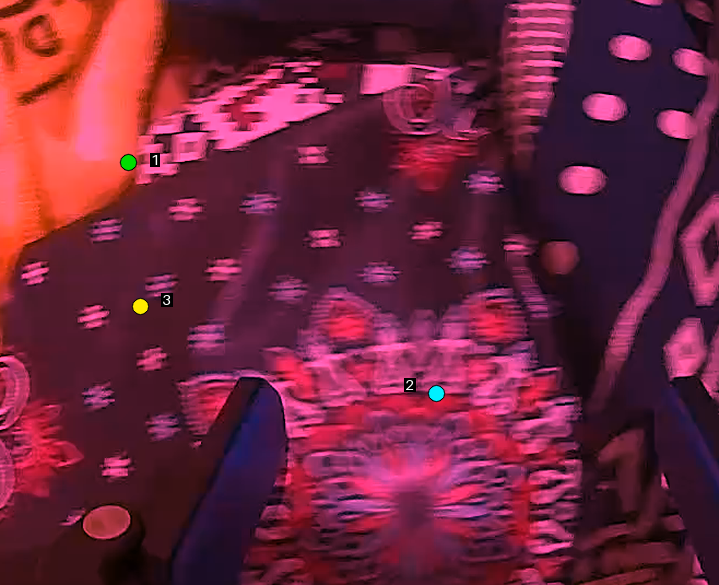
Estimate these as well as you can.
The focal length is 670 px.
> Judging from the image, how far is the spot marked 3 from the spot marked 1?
The segment joining the spot marked 3 and the spot marked 1 has a length of 6.2 centimeters.
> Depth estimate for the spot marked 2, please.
From where the picture was taken, the spot marked 2 is about 14.5 centimeters away.
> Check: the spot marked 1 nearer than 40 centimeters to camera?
Yes
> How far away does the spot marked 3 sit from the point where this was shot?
The scene depth at the spot marked 3 is 15.8 centimeters.
